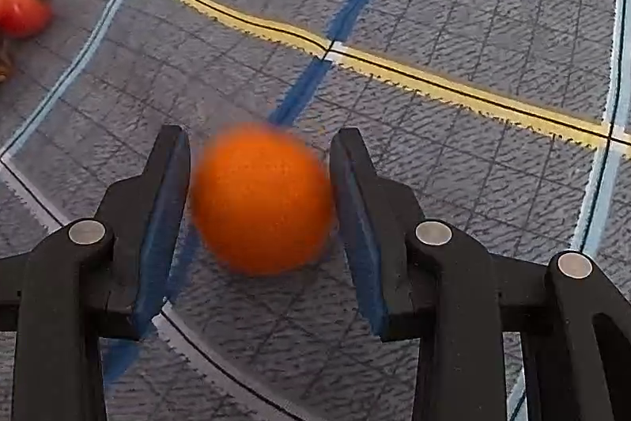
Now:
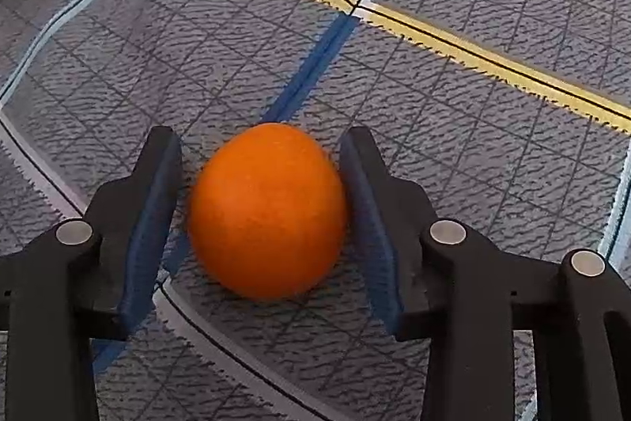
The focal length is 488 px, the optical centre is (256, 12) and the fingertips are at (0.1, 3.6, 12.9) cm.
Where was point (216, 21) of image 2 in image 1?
[199, 65]
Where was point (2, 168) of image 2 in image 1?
[17, 215]
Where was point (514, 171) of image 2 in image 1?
[479, 191]
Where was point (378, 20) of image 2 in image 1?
[349, 62]
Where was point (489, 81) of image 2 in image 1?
[453, 110]
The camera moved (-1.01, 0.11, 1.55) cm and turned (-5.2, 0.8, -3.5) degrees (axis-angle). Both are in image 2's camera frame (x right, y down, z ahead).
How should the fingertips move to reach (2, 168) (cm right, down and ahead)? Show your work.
Same point in image 1: (17, 215)
Lens distortion: too large to triangulate
Depth ≈ 14.9 cm
Right of the camera ≈ -8.9 cm
Down from the camera ≈ 5.5 cm
From the fingertips = (right, down, depth) - fingertips = (-8.9, 5.5, 14.9) - (0.1, 3.6, 12.9) = (-9.0, 1.9, 2.0) cm
Is that point where the fingertips would close? no
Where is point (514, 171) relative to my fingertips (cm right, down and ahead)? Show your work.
Same point in image 1: (479, 191)
Lens distortion: too large to triangulate
Depth ≈ 11.4 cm
Right of the camera ≈ 7.0 cm
Down from the camera ≈ 4.3 cm
From the fingertips = (right, down, depth) - fingertips = (7.0, 4.3, 11.4) - (0.1, 3.6, 12.9) = (6.9, 0.7, -1.5) cm
Is that point where the fingertips would close? no
